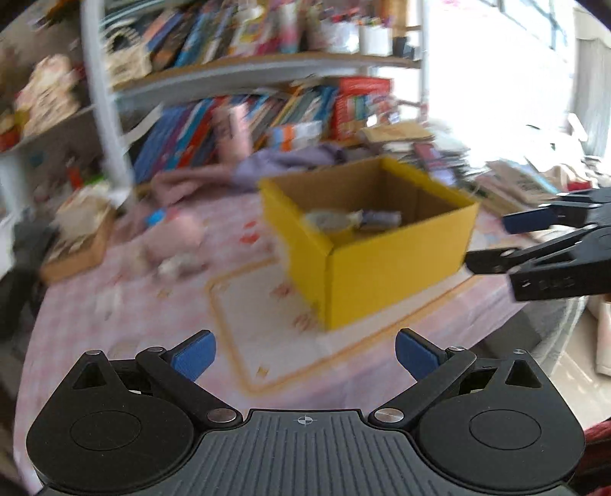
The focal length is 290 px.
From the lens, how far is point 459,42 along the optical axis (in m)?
0.983

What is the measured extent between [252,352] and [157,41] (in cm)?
74.3

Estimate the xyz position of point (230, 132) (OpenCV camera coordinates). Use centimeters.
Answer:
(-18.8, -32.5, 63.5)

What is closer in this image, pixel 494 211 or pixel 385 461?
pixel 385 461

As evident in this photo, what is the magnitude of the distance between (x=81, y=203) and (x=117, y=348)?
310mm

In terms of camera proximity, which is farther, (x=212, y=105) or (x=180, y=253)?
(x=212, y=105)

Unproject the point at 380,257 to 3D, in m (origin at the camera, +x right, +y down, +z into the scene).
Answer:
(0.076, -0.007, 0.288)

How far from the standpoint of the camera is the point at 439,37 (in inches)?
36.91

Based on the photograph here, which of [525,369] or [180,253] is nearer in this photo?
[525,369]

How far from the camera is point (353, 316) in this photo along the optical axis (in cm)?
33.2

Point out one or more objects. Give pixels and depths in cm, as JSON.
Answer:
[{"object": "box", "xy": [382, 275], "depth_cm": 30.8}]

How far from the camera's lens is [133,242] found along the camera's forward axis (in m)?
0.514

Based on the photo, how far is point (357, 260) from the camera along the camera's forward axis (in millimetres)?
275

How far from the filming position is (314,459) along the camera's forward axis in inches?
1.84

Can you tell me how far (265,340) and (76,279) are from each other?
16.70 inches

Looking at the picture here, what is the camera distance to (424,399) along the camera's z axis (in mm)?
65

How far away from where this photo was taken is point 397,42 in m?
0.665

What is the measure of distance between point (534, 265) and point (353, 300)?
20.7 centimetres
